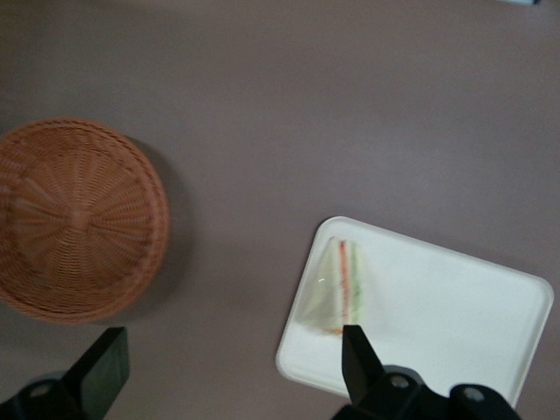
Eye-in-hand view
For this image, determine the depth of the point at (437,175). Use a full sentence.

The z-distance from the camera to the point at (437,175) is 56.0 centimeters.

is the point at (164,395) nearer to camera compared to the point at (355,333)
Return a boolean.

False

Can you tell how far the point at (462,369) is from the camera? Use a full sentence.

Seen from the camera, the point at (462,369) lies at a depth of 57.0 centimeters.

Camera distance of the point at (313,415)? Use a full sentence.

The distance between the lens and the point at (313,415) is 58.2 centimeters.

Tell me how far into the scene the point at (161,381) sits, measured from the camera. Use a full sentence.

The point at (161,381) is at a depth of 58.5 centimeters.

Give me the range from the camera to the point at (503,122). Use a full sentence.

The distance between the lens and the point at (503,122) is 55.3 centimeters.

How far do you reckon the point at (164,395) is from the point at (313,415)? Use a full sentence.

Measured in 3D, the distance from the point at (164,395) to the point at (313,415) is 23.9 centimeters.

